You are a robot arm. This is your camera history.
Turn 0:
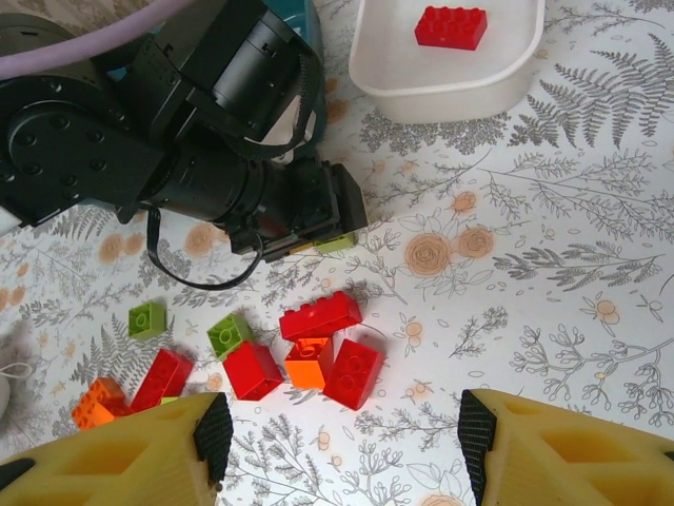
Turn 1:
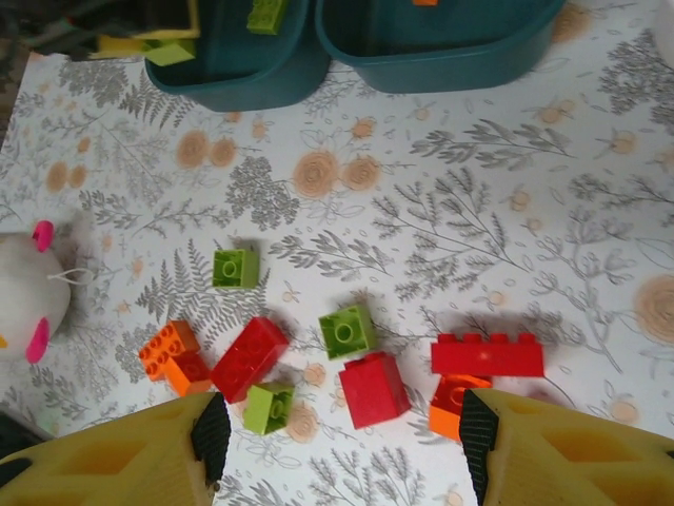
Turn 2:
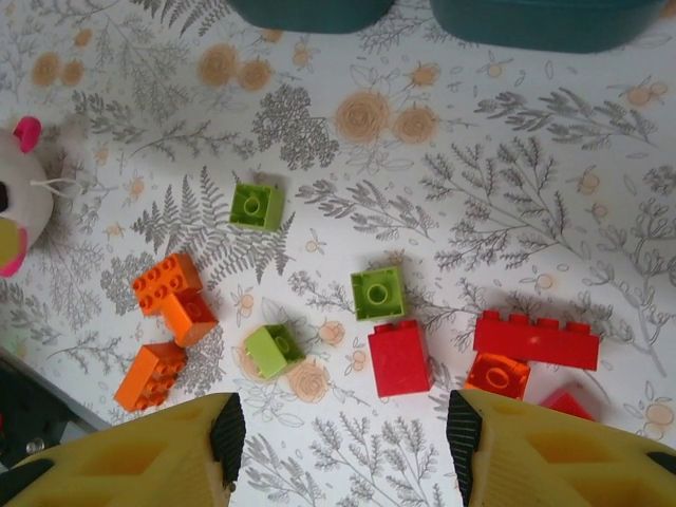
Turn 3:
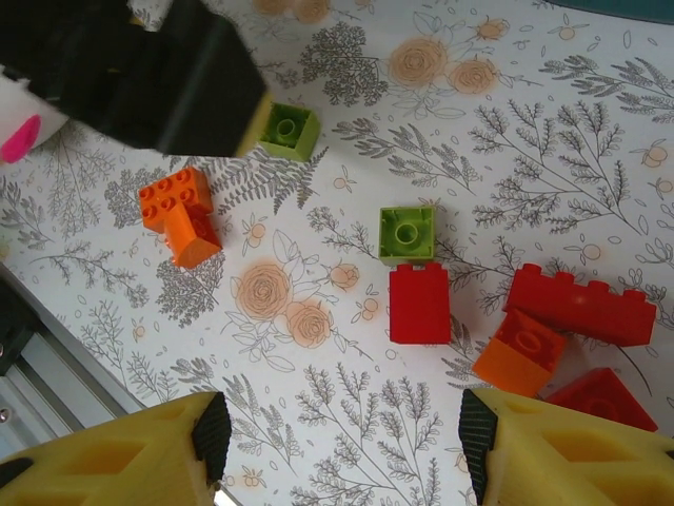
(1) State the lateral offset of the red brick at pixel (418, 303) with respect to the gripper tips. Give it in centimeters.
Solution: Right 4.1cm
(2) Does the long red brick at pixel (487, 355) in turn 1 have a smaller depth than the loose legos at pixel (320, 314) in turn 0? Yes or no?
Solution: Yes
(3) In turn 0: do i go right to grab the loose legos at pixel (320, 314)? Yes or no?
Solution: No
